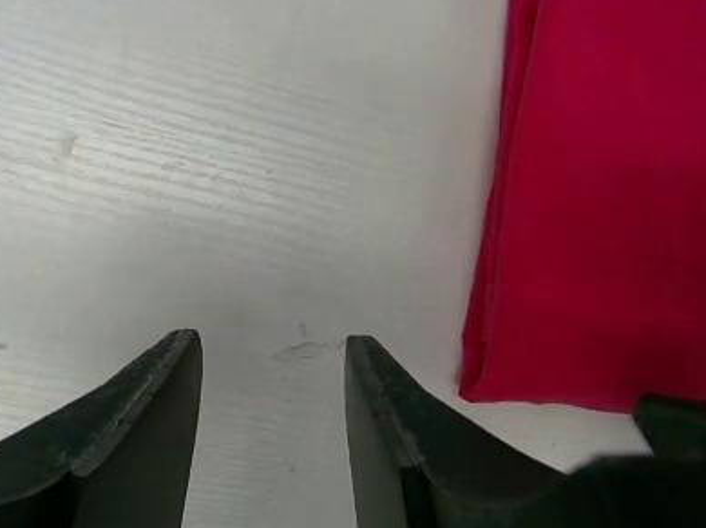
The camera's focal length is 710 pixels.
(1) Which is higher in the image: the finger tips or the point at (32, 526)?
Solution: the finger tips
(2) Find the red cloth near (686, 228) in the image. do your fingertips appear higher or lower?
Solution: lower
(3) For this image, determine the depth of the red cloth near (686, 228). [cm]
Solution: 25.7
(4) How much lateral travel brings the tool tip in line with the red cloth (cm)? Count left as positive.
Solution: -14.7
